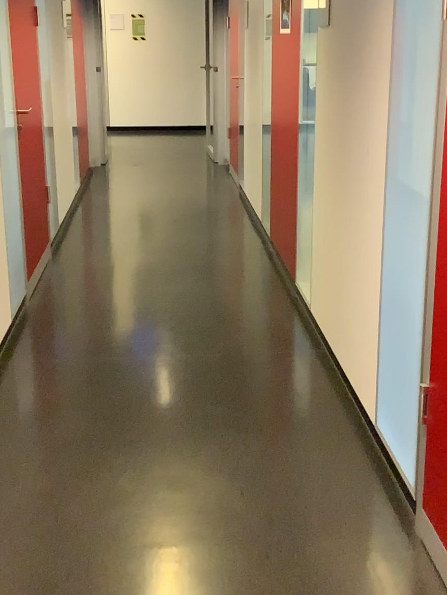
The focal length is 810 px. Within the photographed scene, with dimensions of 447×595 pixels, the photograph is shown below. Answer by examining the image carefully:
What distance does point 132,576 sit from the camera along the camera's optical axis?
231 centimetres

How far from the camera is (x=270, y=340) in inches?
155

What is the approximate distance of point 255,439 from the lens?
3.06 meters

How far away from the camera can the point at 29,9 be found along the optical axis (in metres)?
4.27

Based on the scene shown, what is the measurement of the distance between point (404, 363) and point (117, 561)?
3.40ft

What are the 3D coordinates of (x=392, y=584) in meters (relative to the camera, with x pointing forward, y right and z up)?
(2.28, 0.46, -0.78)

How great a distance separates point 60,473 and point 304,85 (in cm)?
252

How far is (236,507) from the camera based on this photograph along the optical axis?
8.66 feet

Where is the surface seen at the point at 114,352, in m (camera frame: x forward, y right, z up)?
(3.82, -0.51, -0.25)

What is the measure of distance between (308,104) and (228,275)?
1.22 meters

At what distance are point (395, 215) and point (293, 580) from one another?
1.15 meters

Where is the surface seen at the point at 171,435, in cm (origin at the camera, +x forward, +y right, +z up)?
(309, -20, -51)

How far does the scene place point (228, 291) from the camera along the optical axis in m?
4.72

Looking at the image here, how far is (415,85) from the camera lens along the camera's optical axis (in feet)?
7.73

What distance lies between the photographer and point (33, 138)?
4.41 metres

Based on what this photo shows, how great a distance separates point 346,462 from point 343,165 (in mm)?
1184

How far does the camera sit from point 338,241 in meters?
3.44
